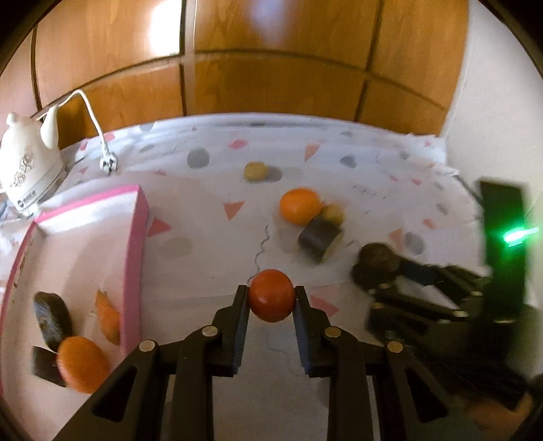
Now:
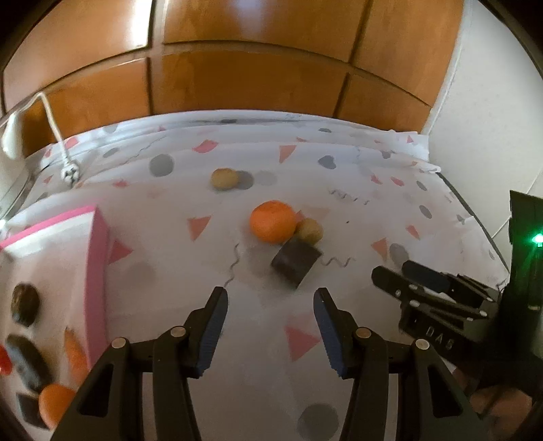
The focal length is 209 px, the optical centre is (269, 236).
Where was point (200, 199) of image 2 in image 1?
[234, 187]
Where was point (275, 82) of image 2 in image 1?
[299, 89]
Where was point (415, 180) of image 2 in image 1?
[432, 181]
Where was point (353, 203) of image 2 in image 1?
[372, 197]
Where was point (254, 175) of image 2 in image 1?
[283, 170]
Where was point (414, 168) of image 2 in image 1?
[431, 170]
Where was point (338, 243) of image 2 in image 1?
[358, 229]
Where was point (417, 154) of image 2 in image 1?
[435, 157]
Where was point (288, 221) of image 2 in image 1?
[313, 204]
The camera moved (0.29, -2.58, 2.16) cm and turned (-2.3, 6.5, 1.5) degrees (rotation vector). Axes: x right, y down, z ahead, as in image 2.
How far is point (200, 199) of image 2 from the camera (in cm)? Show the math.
Match in image 1: (234, 187)
Lens distortion: small
With the camera's turn undone = (234, 187) rotated by (2.3, -6.5, -1.5) degrees = (207, 178)
Parallax in y = 178 − 199 = -21 px
Pixels from centre = 178 − 236 = -58 px
Depth = (focal length × move down − pixels from centre × move ahead) ÷ parallax = (209 × (-2.58) − (-58) × 2.16) ÷ (-21) = (-539.22 − (-125.28)) ÷ (-21) = -413.94 ÷ (-21) = 19.7 cm
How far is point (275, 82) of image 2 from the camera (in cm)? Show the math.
Match in image 1: (299, 89)
Lens distortion: too large to triangulate
Depth by eye ≈ 31.4 cm
